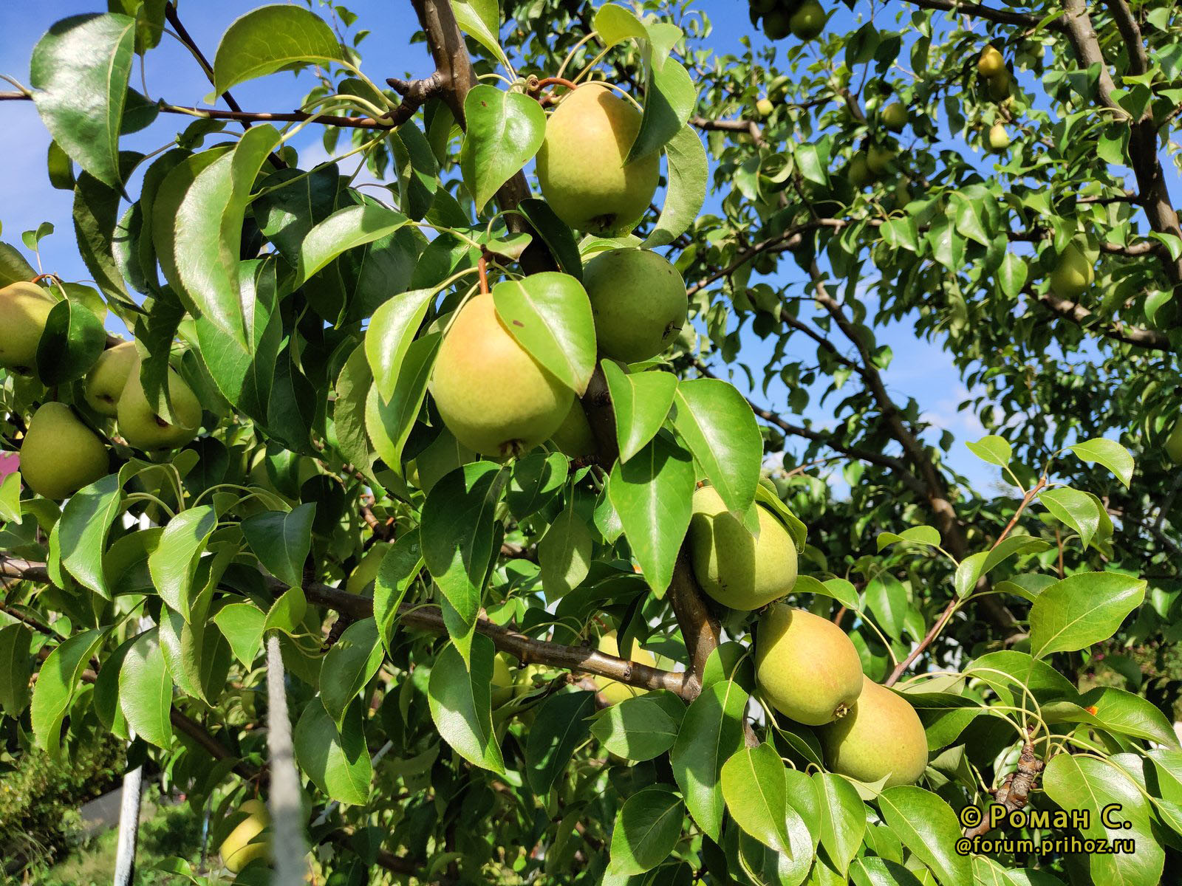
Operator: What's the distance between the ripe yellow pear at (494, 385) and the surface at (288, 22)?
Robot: 212 millimetres
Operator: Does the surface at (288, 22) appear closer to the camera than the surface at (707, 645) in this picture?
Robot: Yes
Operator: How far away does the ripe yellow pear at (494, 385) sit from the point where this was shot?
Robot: 509 millimetres
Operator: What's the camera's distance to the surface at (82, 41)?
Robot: 531 millimetres
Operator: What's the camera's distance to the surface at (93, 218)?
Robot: 612 millimetres
